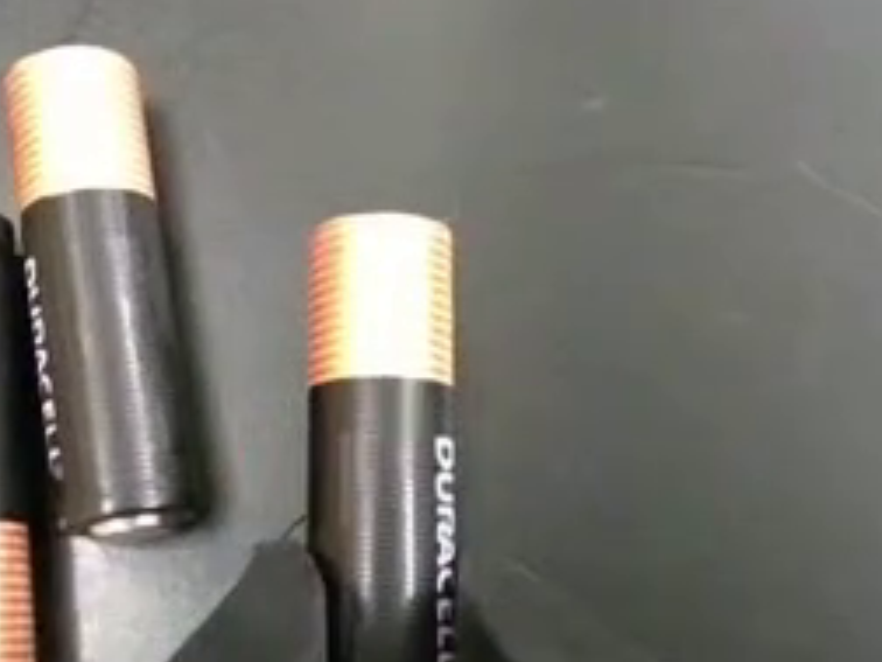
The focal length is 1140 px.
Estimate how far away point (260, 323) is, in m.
0.115
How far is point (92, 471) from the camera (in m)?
0.095
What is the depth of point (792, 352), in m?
0.110
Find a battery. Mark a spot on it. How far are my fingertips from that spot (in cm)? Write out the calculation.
Where the fingertips would meet: at (381, 608), depth ≈ 11.0 cm
Battery: at (379, 292), depth ≈ 10.1 cm
Ahead = object depth − fingertip depth = 10.1 − 11.0 = -0.9 cm
Right of the fingertips ≈ -0.1 cm
Down from the fingertips ≈ -3.0 cm
Distance = √(ahead² + right² + down²) = √((-0.9)² + (-0.1)² + (-3.0)²) = 3.1 cm
